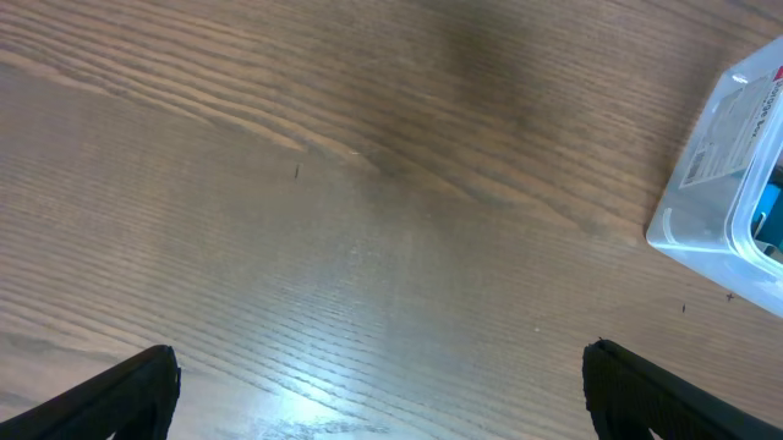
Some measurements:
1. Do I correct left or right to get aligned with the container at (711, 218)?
right
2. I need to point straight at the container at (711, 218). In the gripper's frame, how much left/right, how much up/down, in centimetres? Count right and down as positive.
19.7, 3.3
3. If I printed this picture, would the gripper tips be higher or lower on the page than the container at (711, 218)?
lower
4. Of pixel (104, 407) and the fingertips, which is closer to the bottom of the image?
pixel (104, 407)
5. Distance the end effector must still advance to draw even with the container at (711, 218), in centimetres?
14.9
